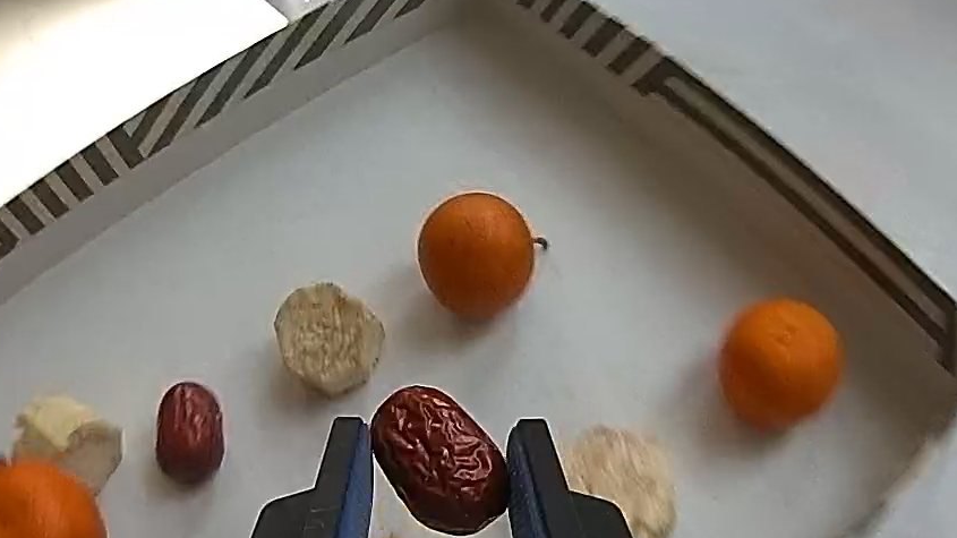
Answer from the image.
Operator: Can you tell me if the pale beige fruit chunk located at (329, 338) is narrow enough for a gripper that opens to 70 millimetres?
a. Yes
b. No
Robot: a. Yes
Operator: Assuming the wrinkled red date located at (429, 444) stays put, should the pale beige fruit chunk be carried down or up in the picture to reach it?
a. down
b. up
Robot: a. down
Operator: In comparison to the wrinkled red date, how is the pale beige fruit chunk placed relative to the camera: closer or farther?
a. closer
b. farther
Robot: b. farther
